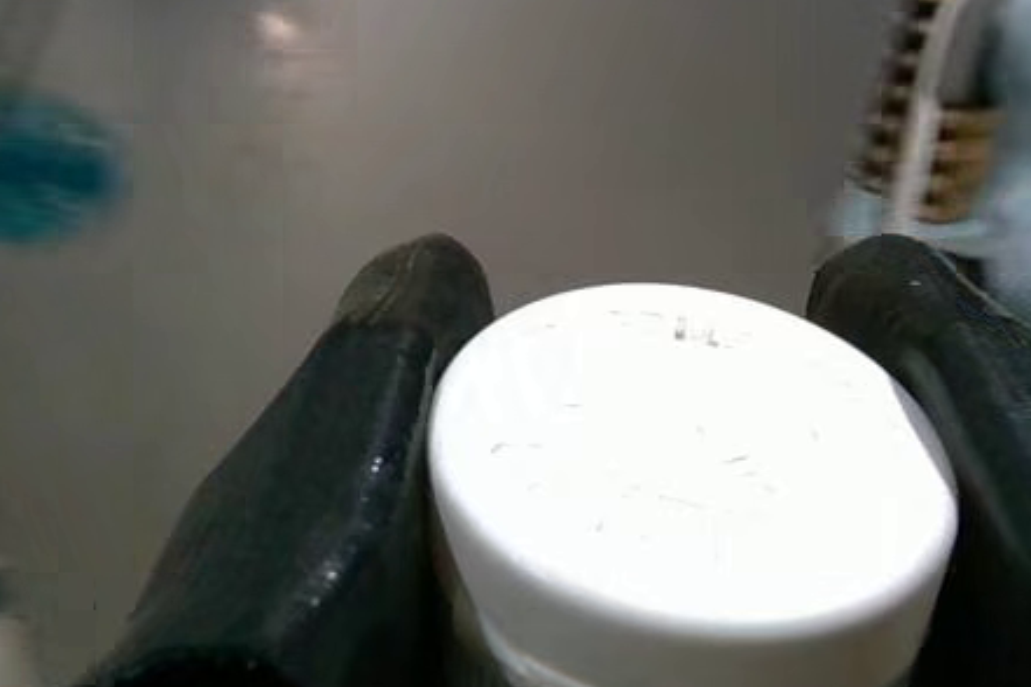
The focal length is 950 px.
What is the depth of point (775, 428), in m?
0.067
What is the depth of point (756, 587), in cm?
5.6
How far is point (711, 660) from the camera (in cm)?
5.4
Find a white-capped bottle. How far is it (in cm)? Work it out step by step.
Position in the image: (688, 491)
Edge pixels: (443, 539), (955, 539)
Span in the image = 955 - 443 = 512 px
True span: about 3.3 cm
Distance from the camera = focal length * true span / span in the image = 950 * 3.3 / 512 = 6.1 cm
